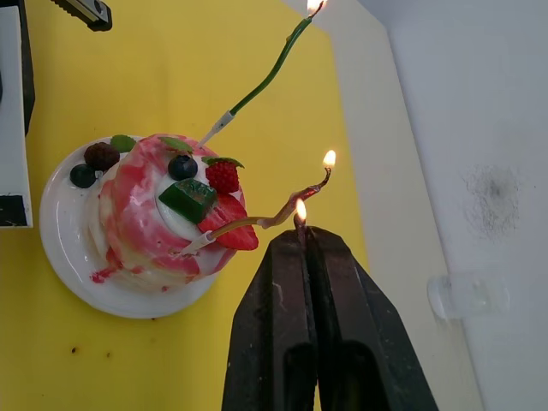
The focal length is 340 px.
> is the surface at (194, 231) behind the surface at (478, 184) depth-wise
nope
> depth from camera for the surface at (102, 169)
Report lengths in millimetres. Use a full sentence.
The surface at (102, 169) has a depth from the camera of 215 mm.
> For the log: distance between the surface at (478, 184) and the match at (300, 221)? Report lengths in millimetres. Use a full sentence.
Between the surface at (478, 184) and the match at (300, 221), the distance is 685 mm.
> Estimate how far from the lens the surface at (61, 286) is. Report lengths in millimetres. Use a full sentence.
The distance between the lens and the surface at (61, 286) is 200 mm.
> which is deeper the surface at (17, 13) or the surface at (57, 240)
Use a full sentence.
Between the surface at (17, 13) and the surface at (57, 240), the one lying at greater depth is the surface at (57, 240).
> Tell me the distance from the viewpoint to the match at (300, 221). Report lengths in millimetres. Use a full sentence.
The camera is separated from the match at (300, 221) by 107 mm.
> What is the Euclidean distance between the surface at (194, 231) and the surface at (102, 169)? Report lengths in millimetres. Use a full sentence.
The actual distance between the surface at (194, 231) and the surface at (102, 169) is close to 85 mm.
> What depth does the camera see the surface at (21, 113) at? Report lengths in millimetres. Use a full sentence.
From where the picture was taken, the surface at (21, 113) is about 121 mm away.
